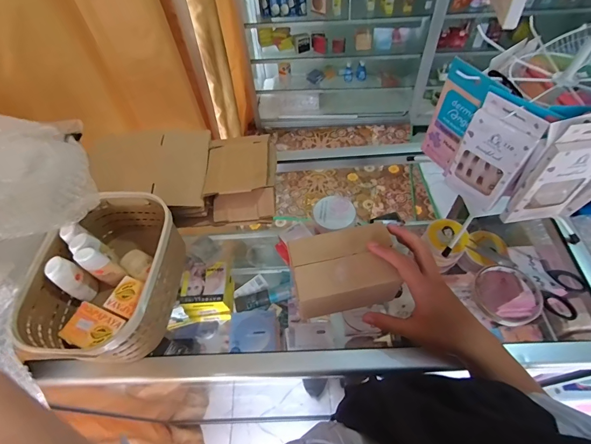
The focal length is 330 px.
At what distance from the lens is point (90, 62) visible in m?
0.664

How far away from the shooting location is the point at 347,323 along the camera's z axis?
2.131 feet

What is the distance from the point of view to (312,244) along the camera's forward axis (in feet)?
1.378

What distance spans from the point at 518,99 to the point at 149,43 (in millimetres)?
704

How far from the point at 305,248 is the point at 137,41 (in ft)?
1.987

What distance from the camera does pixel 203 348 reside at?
1.031m

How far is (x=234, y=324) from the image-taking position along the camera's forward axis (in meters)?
0.573

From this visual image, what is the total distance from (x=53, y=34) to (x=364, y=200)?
1465mm

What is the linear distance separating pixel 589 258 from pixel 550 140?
25.8 cm

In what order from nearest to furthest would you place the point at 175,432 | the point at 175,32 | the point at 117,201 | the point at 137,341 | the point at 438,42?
1. the point at 137,341
2. the point at 117,201
3. the point at 175,32
4. the point at 175,432
5. the point at 438,42

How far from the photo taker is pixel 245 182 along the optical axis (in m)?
0.513

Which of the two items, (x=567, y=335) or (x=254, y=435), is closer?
(x=567, y=335)

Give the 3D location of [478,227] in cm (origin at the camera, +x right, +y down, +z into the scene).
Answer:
(42.7, 1.3, 78.0)

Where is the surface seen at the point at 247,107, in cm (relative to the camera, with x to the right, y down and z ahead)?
(-27.1, -65.1, 189.8)

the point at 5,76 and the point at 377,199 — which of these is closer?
the point at 5,76

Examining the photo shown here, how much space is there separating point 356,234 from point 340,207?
0.842ft

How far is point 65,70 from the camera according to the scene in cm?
63.5

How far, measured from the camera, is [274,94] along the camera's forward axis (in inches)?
75.90

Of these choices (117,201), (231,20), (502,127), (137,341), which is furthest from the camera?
(231,20)

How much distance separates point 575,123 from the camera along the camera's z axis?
0.319 meters

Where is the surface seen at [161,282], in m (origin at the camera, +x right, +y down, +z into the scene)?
(-0.177, 0.080, 0.442)

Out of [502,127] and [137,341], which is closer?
[502,127]

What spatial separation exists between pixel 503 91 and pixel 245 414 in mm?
1319
